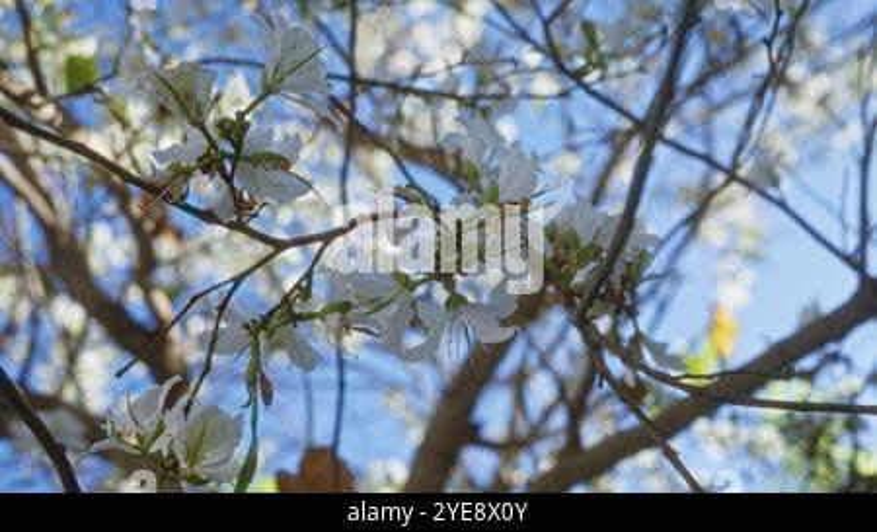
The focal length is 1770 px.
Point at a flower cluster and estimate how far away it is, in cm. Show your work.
Location: (234, 139)
Endpoints: (180, 193), (305, 30)
Span in the image = √((305 − 180)² + (193 − 30)²) = 205 px
Actual span ≈ 14.8 cm
Distance from the camera = focal length × actual span ÷ span in the image = 1770 × 14.8 ÷ 205 = 127.8 cm
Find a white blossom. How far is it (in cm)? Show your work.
Location: (205, 441)
Endpoints: (182, 402), (227, 480)
Span in the image = √((227 − 182)² + (480 − 402)²) = 90 px
Actual span ≈ 6.6 cm
Distance from the camera = focal length × actual span ÷ span in the image = 1770 × 6.6 ÷ 90 = 129.8 cm
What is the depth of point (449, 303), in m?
1.322
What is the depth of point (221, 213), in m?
1.310
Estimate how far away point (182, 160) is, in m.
1.256
